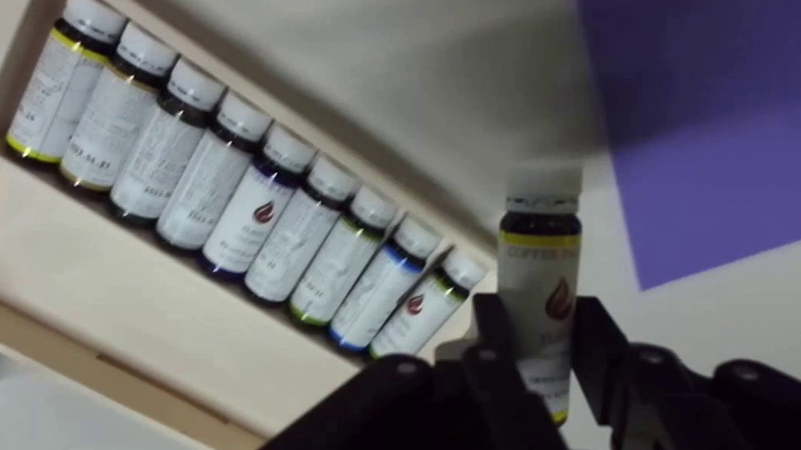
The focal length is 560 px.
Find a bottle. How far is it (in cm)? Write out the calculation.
Position in the image: (538, 274)
Edge pixels: (497, 289), (576, 293)
Size in pixels = √((576 − 497)² + (293 − 289)²) = 79 px
Actual size ≈ 2.3 cm
Distance = focal length × actual size ÷ size in pixels = 560 × 2.3 ÷ 79 = 16.3 cm
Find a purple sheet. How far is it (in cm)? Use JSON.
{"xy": [747, 146], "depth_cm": 28.5}
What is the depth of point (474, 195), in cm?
28.9
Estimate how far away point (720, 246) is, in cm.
30.5
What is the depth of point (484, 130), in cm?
27.7
